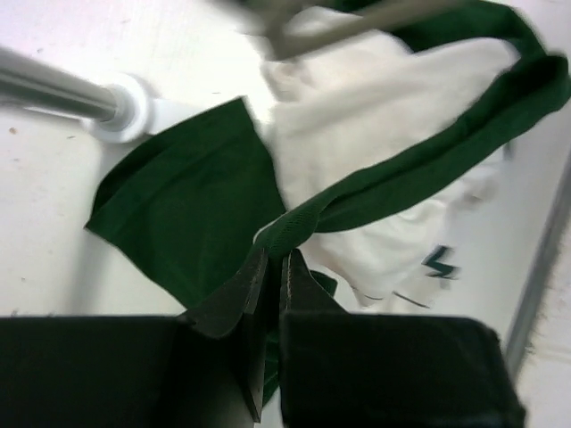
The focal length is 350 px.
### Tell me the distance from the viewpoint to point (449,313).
33.3 cm

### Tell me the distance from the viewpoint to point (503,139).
19.2 cm

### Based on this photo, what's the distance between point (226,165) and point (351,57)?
12.6 cm

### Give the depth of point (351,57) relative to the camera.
23.7 cm

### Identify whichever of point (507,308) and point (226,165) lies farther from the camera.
point (507,308)

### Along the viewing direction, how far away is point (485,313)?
33.6 cm

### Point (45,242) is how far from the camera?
30.1 cm

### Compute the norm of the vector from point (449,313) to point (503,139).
19.9 cm

